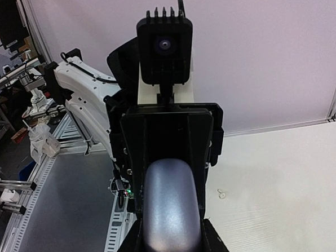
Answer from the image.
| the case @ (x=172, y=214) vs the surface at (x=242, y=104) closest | case @ (x=172, y=214) |
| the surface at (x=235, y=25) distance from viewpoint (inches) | 18.0 |
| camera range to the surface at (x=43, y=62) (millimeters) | 512 |
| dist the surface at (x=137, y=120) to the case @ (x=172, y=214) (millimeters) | 86 |
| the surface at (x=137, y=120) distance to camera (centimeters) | 14.4 |
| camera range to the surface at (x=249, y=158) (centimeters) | 54.8 |
